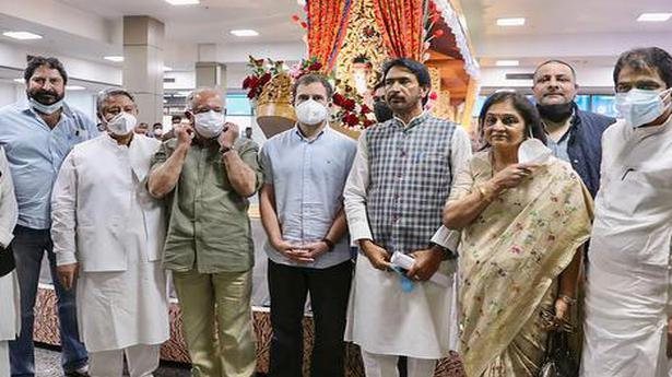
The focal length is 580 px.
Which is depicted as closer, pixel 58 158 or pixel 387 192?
pixel 387 192

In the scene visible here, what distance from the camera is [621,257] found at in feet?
5.55

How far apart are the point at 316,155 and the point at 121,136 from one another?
35.0 inches

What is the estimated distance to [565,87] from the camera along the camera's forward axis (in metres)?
2.37

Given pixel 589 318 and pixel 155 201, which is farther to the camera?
pixel 155 201

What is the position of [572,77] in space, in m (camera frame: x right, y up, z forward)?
(0.97, 0.46, 2.40)

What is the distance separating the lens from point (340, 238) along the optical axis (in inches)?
97.4

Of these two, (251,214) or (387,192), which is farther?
(251,214)

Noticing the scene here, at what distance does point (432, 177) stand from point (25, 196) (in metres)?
1.94

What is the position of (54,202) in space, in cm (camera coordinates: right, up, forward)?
(-124, -6, 256)

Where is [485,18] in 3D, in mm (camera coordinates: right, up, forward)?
(2398, 2731, 9305)

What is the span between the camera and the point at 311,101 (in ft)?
8.09

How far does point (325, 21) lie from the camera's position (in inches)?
195

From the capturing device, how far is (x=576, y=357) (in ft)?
6.23

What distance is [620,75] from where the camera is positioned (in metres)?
1.77

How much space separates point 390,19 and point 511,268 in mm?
3322

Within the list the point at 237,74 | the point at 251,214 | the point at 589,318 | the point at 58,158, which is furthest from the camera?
the point at 237,74

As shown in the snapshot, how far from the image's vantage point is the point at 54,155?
2.87 meters

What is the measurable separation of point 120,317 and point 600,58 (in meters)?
11.1

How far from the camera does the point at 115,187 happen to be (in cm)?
254

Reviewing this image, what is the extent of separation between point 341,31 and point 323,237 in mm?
2954

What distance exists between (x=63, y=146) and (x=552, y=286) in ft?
7.86

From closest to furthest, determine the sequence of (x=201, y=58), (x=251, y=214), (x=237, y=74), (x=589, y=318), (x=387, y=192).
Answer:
(x=589, y=318)
(x=387, y=192)
(x=251, y=214)
(x=201, y=58)
(x=237, y=74)
